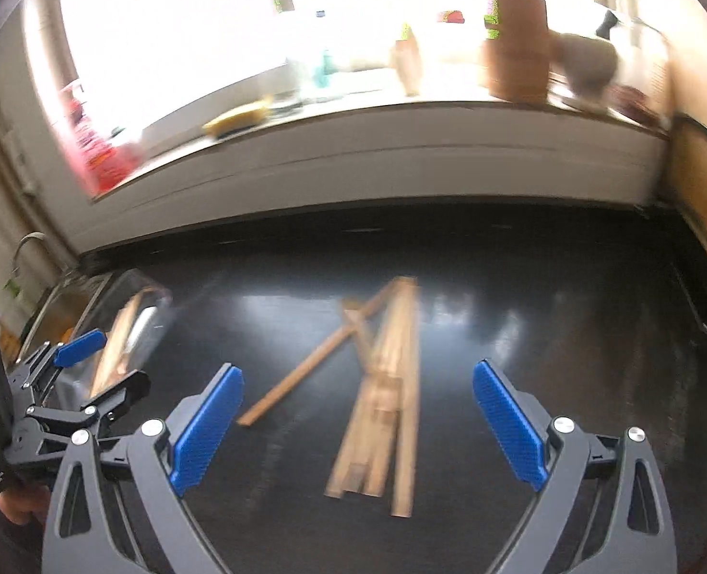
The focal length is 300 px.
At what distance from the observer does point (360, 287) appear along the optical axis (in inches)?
13.61

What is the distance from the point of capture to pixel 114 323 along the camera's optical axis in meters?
0.390

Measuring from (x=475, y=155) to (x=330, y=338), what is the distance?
28.1 centimetres

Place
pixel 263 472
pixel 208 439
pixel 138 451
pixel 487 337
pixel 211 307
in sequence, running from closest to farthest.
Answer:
pixel 138 451
pixel 208 439
pixel 263 472
pixel 487 337
pixel 211 307

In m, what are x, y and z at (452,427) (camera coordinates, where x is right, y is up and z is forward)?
(0.083, -0.120, 0.220)

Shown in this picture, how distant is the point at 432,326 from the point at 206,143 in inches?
16.40

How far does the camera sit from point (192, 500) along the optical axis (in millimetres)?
204

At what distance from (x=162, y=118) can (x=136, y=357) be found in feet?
1.400

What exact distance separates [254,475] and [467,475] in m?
0.188

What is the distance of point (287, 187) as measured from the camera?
405 millimetres

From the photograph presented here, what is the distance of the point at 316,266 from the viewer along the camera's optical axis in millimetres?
386

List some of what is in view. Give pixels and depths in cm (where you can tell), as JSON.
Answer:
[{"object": "loose wooden chopsticks", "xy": [386, 392], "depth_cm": 25.5}, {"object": "brown cylindrical container", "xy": [516, 52]}, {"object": "black bench", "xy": [525, 316], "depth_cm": 27.1}, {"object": "tray", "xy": [132, 316], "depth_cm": 40.8}]

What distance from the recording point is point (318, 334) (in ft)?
1.032

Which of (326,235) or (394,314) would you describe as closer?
(394,314)

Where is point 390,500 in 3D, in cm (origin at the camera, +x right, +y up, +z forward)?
(2.9, -17.1, 19.0)

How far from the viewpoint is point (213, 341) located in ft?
1.109

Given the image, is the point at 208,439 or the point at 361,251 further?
the point at 361,251

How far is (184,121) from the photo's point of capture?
1.335 feet
